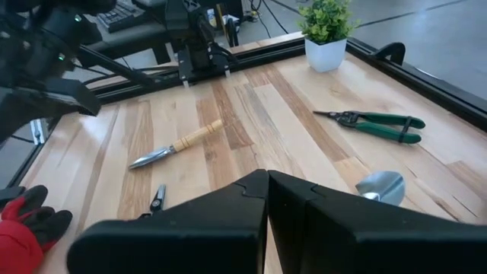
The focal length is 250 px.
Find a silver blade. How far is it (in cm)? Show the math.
Position in the image: (164, 151)
Endpoints: (128, 167), (172, 148)
Apparent size = √((172 − 128)² + (167 − 148)²) = 48 px
True size ≈ 7.6 cm
Depth = focal length × true size ÷ apparent size = 250 × 7.6 ÷ 48 = 39.6 cm
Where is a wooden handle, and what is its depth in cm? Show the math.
Position in the image: (186, 141)
Endpoints: (174, 148), (222, 123)
Apparent size = √((222 − 174)² + (148 − 123)²) = 54 px
True size ≈ 9.1 cm
Depth = focal length × true size ÷ apparent size = 250 × 9.1 ÷ 54 = 42.1 cm
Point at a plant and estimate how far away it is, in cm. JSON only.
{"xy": [325, 26], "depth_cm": 48.3}
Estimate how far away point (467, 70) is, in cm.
193.9
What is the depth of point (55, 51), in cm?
30.2
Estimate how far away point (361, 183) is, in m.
0.316
